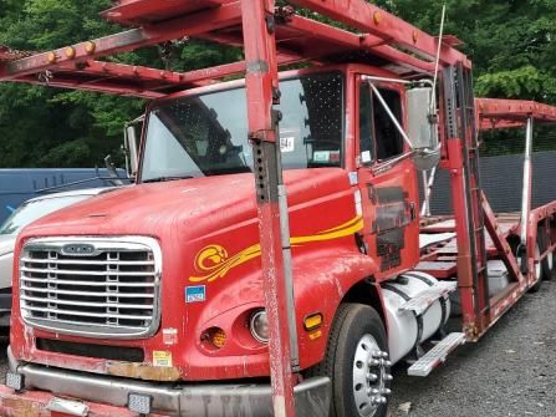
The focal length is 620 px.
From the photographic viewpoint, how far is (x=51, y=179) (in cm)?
1179

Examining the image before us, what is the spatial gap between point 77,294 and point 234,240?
0.98 meters

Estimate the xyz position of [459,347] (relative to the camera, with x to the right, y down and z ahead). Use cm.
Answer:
(186, 143, 644)

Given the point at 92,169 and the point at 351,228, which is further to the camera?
the point at 92,169

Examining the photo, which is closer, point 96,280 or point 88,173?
point 96,280

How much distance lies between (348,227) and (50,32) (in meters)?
17.1

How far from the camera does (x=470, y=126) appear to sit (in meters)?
6.23

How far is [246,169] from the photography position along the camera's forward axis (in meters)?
4.54

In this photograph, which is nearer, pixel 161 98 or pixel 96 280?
pixel 96 280

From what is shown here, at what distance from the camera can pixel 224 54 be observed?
18.0m

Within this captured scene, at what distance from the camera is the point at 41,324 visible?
152 inches

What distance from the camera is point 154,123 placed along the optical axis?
524 cm

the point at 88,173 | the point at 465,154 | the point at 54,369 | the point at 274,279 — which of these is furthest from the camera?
the point at 88,173

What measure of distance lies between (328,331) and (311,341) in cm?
25

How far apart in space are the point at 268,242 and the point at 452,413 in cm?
244

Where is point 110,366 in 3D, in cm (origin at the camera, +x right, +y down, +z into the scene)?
(-98, 92, 360)

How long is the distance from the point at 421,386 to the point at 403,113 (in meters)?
2.29

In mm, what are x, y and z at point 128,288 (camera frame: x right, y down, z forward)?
(-844, 450, 3502)

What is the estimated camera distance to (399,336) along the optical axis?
15.5 feet

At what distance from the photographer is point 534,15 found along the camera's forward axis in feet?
62.7

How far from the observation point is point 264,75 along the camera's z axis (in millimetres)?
3139

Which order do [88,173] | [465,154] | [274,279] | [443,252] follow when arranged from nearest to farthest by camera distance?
[274,279] → [465,154] → [443,252] → [88,173]

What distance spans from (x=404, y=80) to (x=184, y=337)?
330cm
